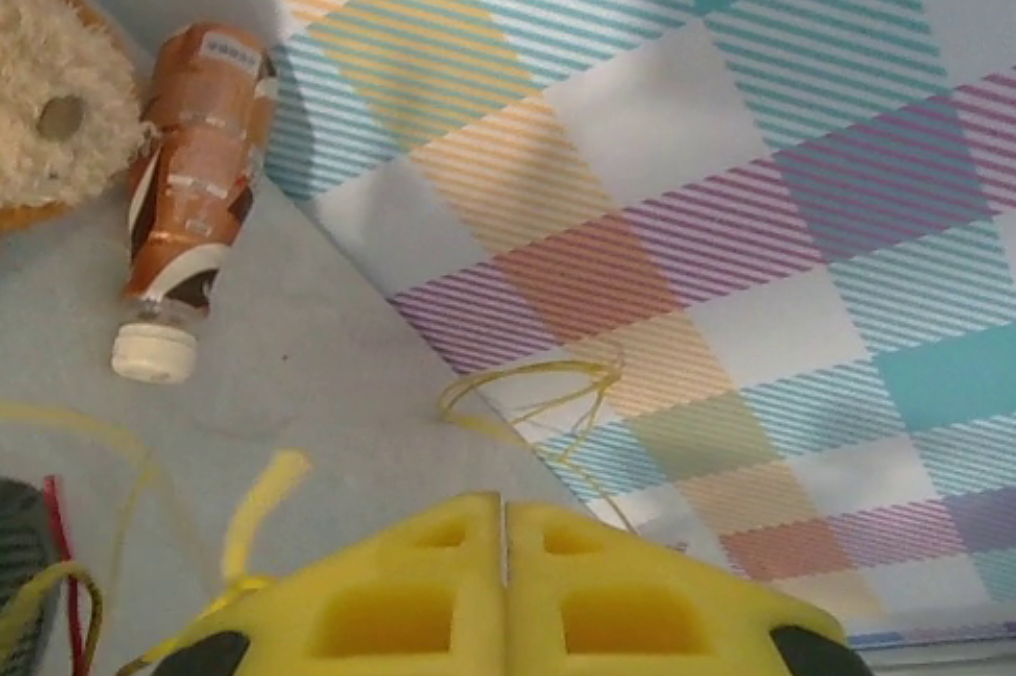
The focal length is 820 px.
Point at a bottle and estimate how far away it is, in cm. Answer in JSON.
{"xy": [211, 103], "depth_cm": 37.1}
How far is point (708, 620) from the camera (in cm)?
6.5
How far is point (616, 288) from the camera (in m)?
0.504
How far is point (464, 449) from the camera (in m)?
0.549
